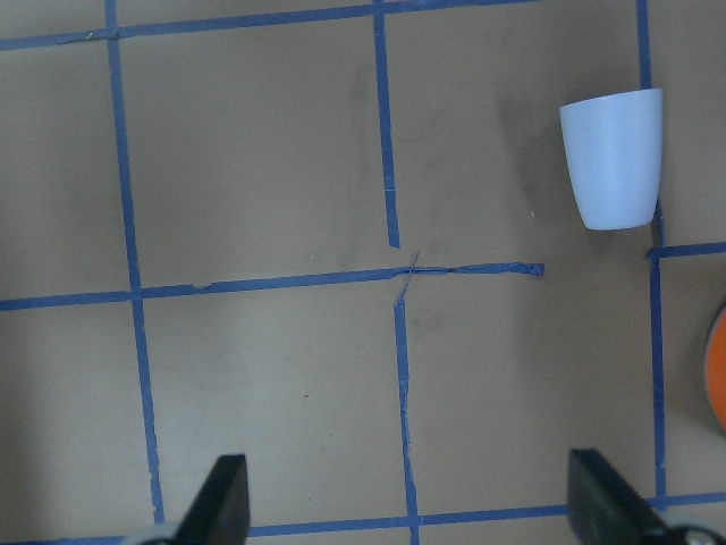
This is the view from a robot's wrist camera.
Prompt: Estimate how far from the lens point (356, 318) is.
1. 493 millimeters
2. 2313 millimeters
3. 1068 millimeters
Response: 1

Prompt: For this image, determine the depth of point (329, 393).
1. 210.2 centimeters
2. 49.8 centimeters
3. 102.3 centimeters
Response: 2

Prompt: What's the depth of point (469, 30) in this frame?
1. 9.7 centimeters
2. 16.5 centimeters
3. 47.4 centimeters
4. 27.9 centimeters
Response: 3

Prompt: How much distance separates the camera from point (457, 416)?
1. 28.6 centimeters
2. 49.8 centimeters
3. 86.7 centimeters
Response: 2

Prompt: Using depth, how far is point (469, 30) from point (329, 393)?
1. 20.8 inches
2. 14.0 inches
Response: 2

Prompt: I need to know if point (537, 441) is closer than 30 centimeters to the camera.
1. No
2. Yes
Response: 1

